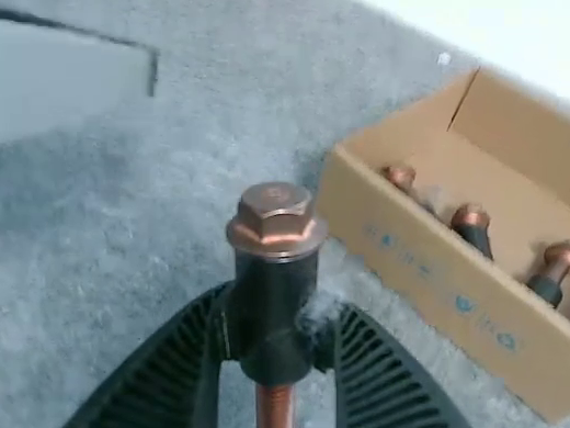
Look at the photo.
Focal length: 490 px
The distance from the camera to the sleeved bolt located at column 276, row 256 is 9.4cm.
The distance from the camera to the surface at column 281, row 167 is 29.6cm.
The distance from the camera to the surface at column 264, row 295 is 9.9cm.
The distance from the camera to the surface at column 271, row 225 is 9.4cm.
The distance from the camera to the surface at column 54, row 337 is 20.8cm.
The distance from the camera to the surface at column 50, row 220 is 24.6cm.
